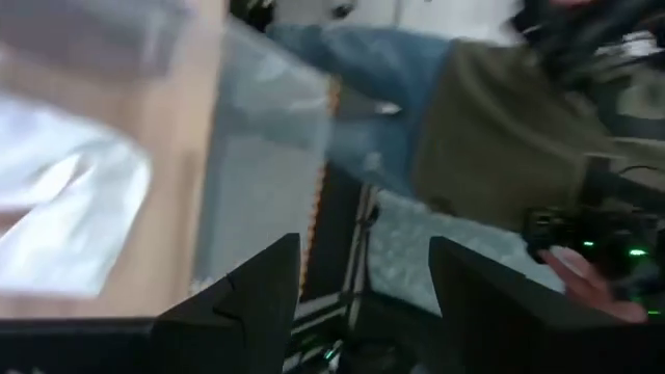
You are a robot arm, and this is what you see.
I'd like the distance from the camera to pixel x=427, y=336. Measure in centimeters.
approximately 200.0cm
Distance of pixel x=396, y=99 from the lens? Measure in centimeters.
approximately 81.2cm
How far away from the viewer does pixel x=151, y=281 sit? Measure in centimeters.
approximately 30.1cm
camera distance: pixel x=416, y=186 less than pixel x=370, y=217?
yes
